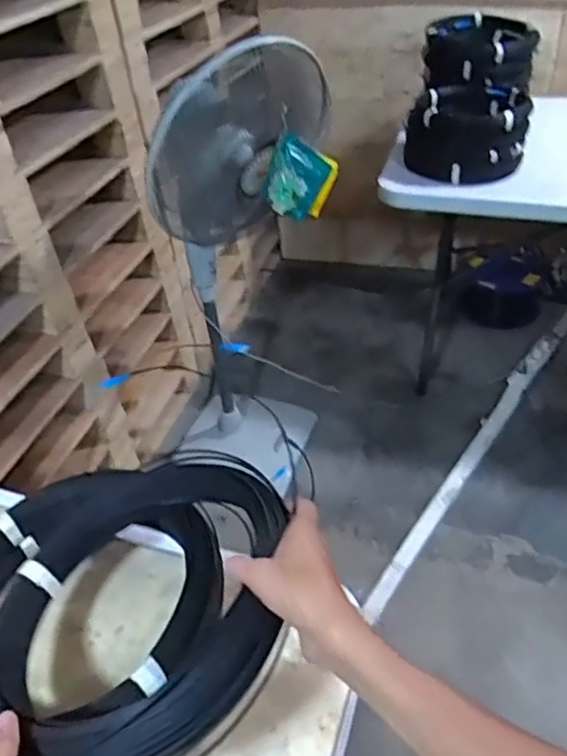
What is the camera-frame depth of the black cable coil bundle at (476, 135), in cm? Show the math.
Opposite edges: (404, 127), (529, 127)
Physical size across the line of sight ≈ 32.7 cm
Size in pixels = 529 − 404 = 125 px
Focal length ≈ 610 px
Distance = focal length × physical size / size in pixels = 610 × 32.7 / 125 = 159.6 cm
